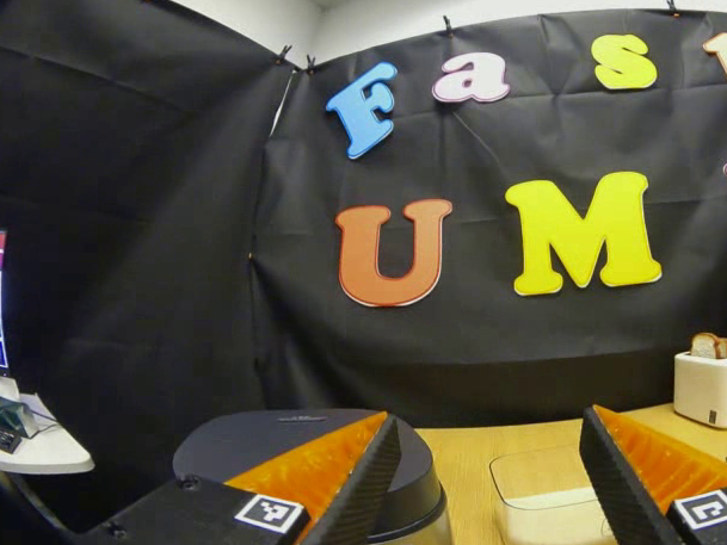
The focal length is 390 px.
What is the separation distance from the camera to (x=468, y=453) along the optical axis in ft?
1.978

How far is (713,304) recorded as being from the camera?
1.681ft

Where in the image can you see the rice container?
[553, 508]

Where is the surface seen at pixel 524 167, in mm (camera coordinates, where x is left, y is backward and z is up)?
(-350, -764, 272)

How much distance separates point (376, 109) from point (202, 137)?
0.522 metres

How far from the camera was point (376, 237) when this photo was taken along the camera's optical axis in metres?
0.947

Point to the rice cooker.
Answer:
[417,495]

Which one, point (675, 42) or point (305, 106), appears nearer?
point (675, 42)

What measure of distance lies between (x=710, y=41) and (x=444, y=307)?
107.8 cm

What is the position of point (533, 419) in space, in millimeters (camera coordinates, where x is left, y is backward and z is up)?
(-340, -706, -371)

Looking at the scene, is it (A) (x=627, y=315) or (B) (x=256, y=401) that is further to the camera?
(B) (x=256, y=401)

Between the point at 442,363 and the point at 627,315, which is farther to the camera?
the point at 442,363

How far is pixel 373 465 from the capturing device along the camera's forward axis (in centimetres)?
11.7

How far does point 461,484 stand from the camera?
0.475m

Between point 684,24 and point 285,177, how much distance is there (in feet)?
4.197

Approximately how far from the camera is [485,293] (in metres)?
0.782

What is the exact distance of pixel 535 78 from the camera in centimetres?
78.5

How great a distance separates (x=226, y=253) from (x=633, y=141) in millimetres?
1077

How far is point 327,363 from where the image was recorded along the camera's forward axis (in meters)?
0.932
